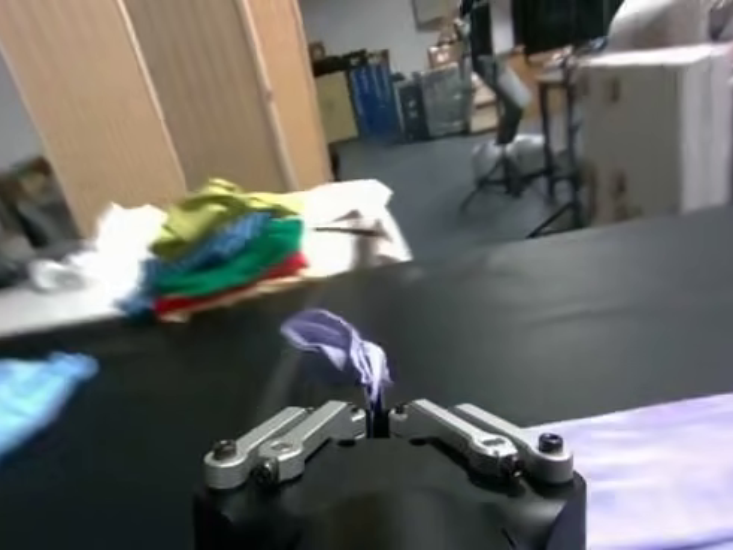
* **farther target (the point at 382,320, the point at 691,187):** point at 691,187
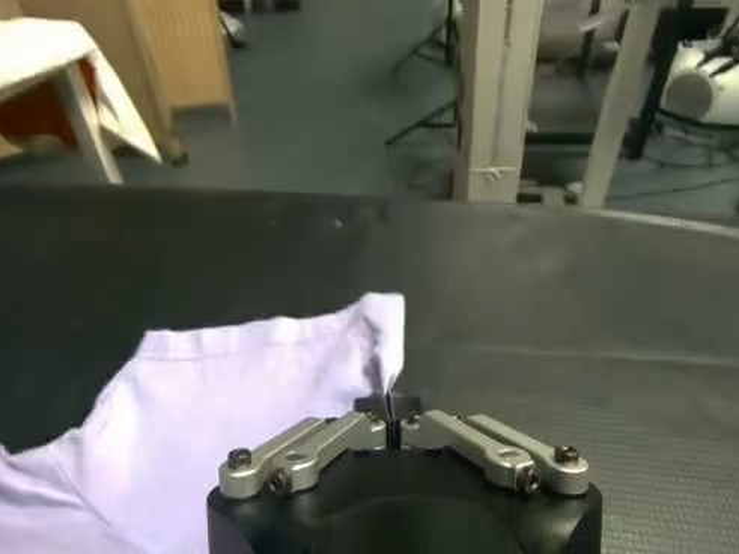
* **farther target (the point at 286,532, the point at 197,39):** point at 197,39
